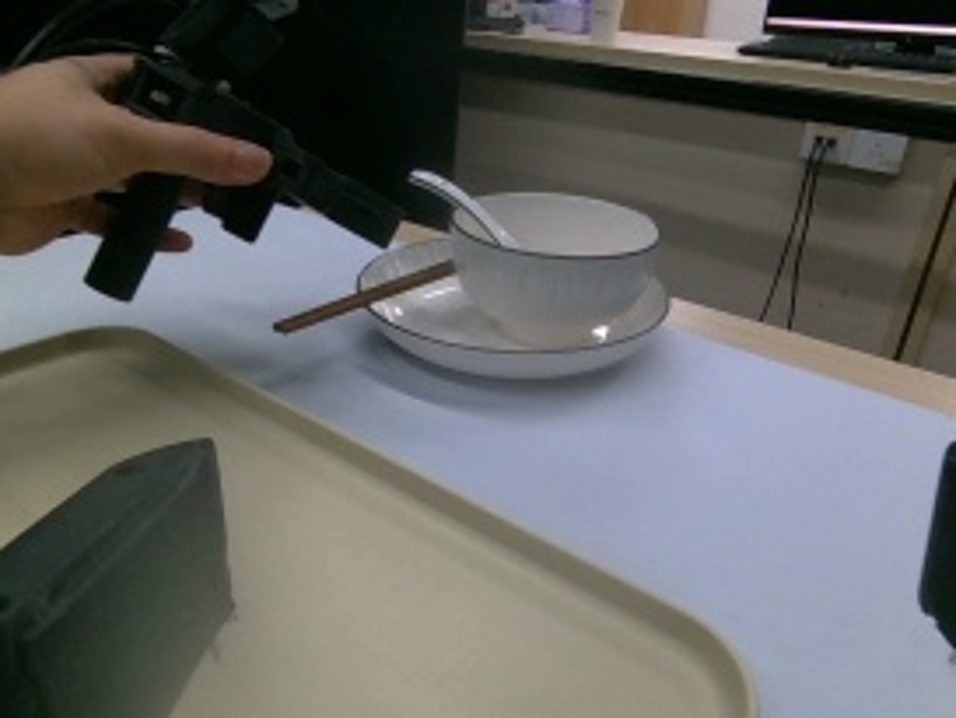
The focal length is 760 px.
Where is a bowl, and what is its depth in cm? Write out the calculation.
Pixel: (551, 288)
Edge pixels: (456, 269), (653, 269)
Size in pixels = 653 - 456 = 197 px
Actual size: about 10.1 cm
Depth = focal length * actual size / size in pixels = 760 * 10.1 / 197 = 39.0 cm
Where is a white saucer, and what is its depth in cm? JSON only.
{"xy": [463, 348], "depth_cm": 37.3}
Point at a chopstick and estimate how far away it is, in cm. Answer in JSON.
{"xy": [435, 271], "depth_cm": 43.7}
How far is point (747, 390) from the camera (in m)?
0.403
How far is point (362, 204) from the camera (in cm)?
39.3
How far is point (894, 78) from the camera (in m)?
1.175
